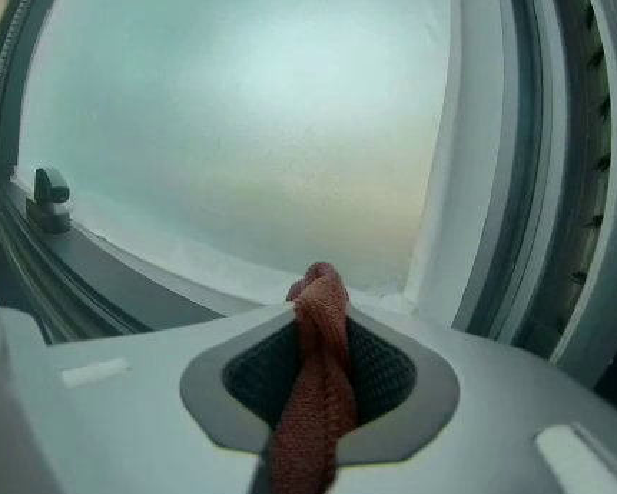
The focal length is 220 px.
Which is farther away in this picture, pixel 487,285 or the frosted pane at 244,55?
A: pixel 487,285
B: the frosted pane at 244,55

B

Given 0.2 m, is pixel 271,29 nearer the camera than that?
A: No
B: Yes

B

how far away is the frosted pane at 244,55 from pixel 277,191
A: 0.139 m
B: 0.093 m

B

Estimate the camera's range to pixel 277,191.
A: 0.126 m
B: 0.078 m
C: 0.049 m
D: 0.031 m

A

So which is further, pixel 464,66 or pixel 248,75?
A: pixel 248,75
B: pixel 464,66

A

